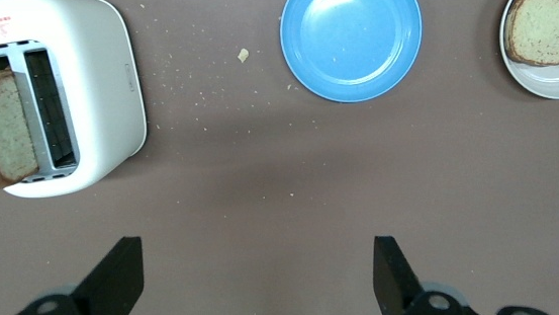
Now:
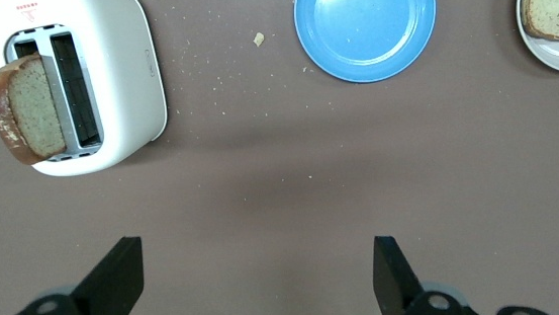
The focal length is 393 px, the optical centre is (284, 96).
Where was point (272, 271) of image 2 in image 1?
[251, 289]
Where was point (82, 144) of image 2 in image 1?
[56, 164]
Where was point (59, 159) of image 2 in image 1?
[31, 180]
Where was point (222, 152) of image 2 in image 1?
[203, 168]
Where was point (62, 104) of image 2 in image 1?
[35, 123]
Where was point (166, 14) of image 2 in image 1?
[148, 26]
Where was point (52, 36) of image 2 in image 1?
[25, 52]
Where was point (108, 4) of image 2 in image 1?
[87, 18]
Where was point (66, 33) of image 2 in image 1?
[41, 49]
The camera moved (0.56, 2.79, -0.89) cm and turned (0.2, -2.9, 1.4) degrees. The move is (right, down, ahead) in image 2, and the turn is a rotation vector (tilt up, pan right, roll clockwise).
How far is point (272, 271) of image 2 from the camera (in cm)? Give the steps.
Match in image 1: (251, 289)
Lens distortion: small
With the camera's turn undone = (251, 289) rotated by (-0.2, 2.9, -1.4) degrees = (276, 291)
Parallax in y = 291 - 271 = 20 px
Pixels from centre = 291 - 96 = 195 px
Depth = (focal length · move down - pixels from centre · move ahead) / parallax = (393 · 2.79 - 195 · (-0.89)) / 20 = (1096.47 - (-173.55)) / 20 = 1270.02 / 20 = 63.5 cm
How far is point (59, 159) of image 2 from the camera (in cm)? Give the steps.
Match in image 1: (31, 180)
Lens distortion: small
With the camera's turn undone = (31, 180) rotated by (-0.2, 2.9, -1.4) degrees = (60, 185)
Parallax in y = 185 - 159 = 26 px
Pixels from centre = 185 - 96 = 89 px
Depth = (focal length · move down - pixels from centre · move ahead) / parallax = (393 · 2.79 - 89 · (-0.89)) / 26 = (1096.47 - (-79.21)) / 26 = 1175.68 / 26 = 45.2 cm
